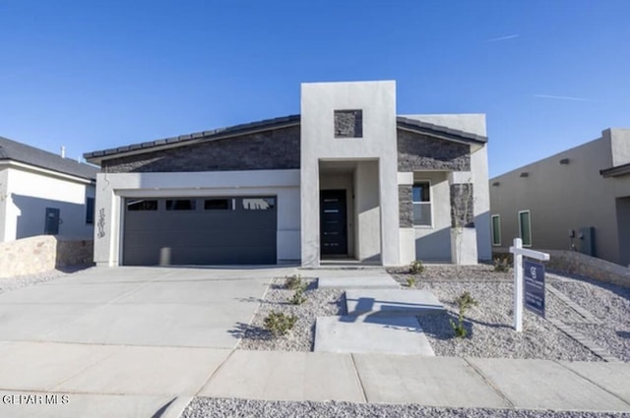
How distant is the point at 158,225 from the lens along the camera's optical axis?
1154 centimetres

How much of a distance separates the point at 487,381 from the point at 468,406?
0.78m

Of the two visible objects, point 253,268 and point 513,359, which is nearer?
point 513,359

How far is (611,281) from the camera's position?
805 centimetres

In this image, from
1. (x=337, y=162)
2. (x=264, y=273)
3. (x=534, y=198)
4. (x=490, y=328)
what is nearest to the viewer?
(x=490, y=328)

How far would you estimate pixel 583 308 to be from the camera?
21.3 feet

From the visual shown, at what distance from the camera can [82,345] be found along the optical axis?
511 cm

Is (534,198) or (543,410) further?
(534,198)

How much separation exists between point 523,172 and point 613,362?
14.5m

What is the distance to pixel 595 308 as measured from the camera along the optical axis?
6492 mm

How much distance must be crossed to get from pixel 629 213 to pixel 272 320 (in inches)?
512

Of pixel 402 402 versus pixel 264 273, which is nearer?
pixel 402 402

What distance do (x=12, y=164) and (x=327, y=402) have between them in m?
16.3

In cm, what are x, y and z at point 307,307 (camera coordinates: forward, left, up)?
(646, 14, -188)

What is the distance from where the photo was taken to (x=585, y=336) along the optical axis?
539 cm

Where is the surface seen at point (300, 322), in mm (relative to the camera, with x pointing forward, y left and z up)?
(5863, 247, -1958)

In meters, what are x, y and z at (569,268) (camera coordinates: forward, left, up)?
(9.55, -7.17, -1.69)

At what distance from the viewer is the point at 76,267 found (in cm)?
1205

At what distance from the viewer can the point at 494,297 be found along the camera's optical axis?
6.79 meters

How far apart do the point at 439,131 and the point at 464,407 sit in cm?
911

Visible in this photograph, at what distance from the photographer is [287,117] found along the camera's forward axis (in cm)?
1138

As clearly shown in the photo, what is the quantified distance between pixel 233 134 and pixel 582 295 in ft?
33.8

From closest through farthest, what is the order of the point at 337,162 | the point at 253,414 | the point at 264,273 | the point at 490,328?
the point at 253,414 < the point at 490,328 < the point at 264,273 < the point at 337,162
